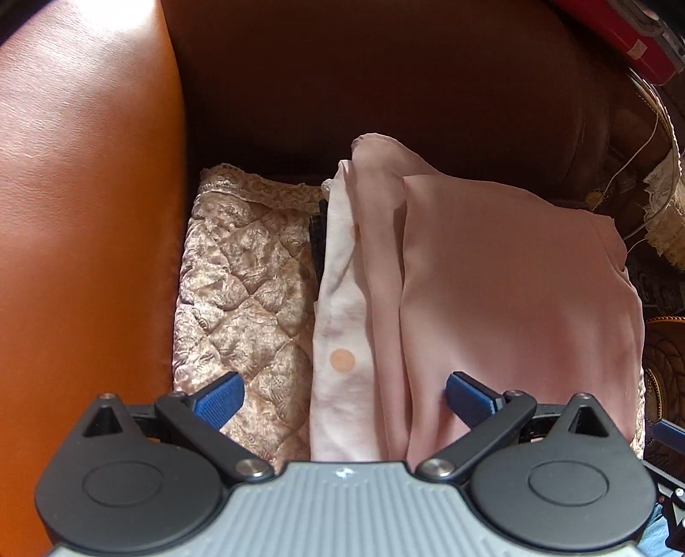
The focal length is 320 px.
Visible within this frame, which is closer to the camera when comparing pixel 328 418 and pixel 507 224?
pixel 328 418

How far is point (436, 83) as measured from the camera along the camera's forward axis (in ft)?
0.69

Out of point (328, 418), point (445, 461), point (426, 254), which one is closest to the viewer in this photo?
point (445, 461)

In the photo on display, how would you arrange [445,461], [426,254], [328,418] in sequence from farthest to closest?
[426,254], [328,418], [445,461]

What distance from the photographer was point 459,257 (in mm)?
183

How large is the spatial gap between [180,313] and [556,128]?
39.5cm

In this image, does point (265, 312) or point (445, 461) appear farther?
point (265, 312)

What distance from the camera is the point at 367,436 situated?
15.1cm

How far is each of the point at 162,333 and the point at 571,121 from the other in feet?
1.43

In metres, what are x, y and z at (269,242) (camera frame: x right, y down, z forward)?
(-0.056, -0.040, 0.228)

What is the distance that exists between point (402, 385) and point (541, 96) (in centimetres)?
31.4

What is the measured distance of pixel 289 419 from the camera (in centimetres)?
19.5

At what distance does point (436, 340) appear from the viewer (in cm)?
16.1

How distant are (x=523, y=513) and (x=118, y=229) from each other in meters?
0.19

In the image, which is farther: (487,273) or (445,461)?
(487,273)

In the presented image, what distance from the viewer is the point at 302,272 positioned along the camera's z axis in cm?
23.1

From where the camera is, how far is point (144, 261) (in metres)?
0.15

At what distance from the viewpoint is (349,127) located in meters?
0.22

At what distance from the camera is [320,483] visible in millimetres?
58

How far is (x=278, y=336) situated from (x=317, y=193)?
0.12m

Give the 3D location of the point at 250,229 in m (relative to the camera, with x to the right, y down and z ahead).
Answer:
(-0.069, -0.049, 0.221)

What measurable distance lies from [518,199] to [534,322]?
0.09m

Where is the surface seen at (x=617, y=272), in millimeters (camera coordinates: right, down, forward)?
(228, -20, 193)
